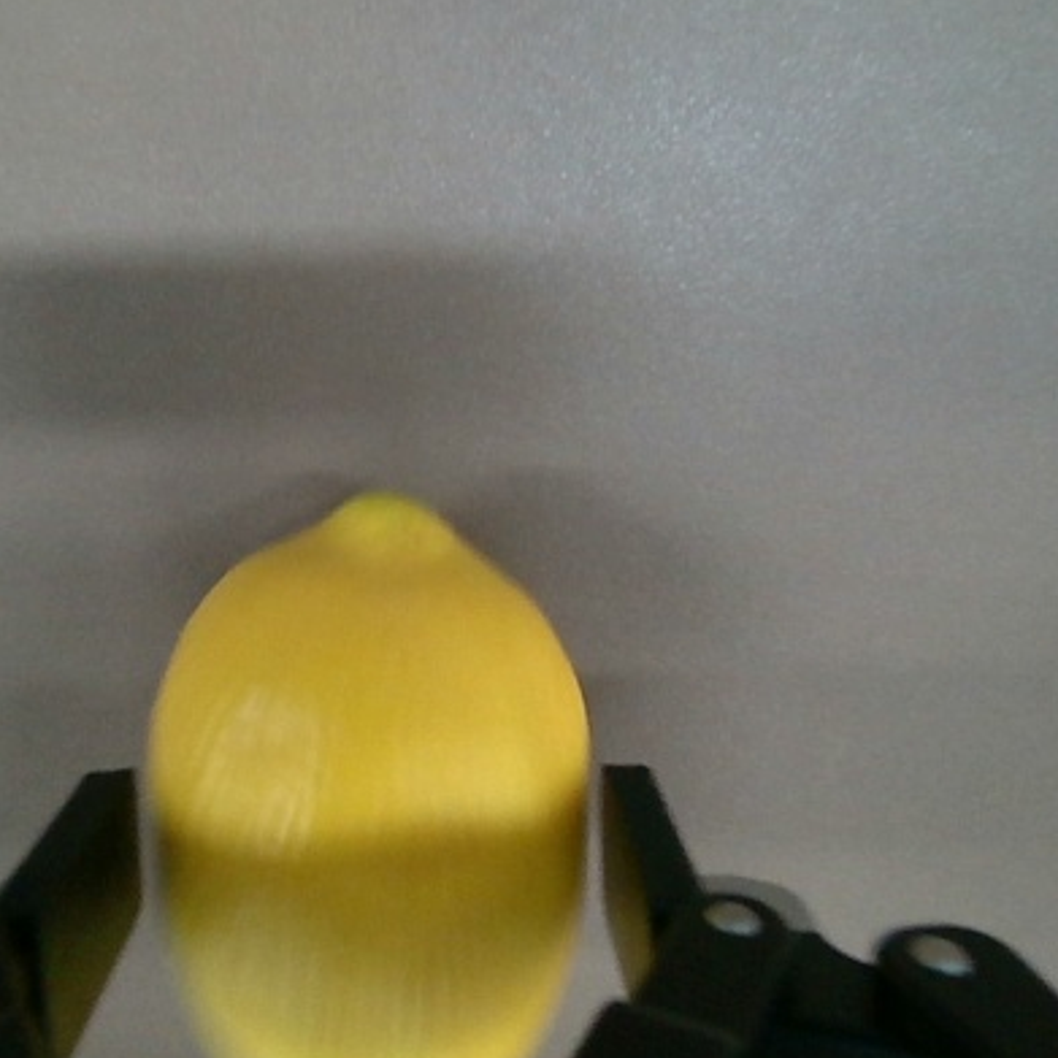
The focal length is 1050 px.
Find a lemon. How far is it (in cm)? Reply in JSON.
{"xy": [366, 740], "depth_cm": 13.9}
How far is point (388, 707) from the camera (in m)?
0.14
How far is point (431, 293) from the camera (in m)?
0.17
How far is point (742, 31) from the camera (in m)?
0.17
